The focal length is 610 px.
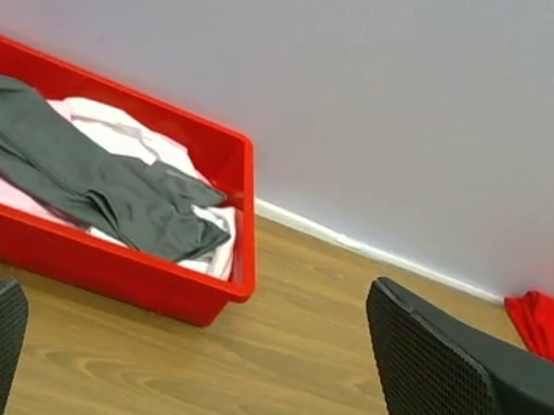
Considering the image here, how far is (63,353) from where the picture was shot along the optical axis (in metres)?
0.528

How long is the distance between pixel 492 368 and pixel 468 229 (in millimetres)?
853

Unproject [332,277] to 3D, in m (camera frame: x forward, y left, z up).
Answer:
(0.805, -0.071, -0.092)

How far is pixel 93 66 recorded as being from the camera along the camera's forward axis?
0.743m

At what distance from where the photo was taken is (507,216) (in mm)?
899

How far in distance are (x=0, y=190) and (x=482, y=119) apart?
1.915 feet

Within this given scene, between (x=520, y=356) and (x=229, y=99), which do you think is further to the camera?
(x=229, y=99)

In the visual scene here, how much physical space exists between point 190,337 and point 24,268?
0.581 feet

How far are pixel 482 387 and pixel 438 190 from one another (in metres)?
0.802

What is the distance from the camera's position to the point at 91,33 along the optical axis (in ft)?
2.352

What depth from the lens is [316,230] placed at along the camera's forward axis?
87.0cm

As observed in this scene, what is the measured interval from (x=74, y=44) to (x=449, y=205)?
0.547 m

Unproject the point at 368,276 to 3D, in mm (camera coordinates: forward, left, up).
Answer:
(849, -123, -94)

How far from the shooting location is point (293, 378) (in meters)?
0.643

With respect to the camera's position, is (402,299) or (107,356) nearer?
(402,299)

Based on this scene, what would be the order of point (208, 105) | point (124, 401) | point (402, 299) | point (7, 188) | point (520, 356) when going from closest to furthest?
point (520, 356)
point (402, 299)
point (124, 401)
point (7, 188)
point (208, 105)

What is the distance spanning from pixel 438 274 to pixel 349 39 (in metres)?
0.396

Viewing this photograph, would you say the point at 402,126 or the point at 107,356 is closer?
the point at 107,356

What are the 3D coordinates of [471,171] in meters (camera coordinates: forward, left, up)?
(0.850, -0.260, 0.048)

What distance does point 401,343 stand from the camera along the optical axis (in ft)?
0.417

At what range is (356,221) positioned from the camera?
35.25 inches

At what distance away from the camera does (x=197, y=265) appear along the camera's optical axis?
24.56 inches

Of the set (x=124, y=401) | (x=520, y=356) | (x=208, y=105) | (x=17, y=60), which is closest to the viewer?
(x=520, y=356)
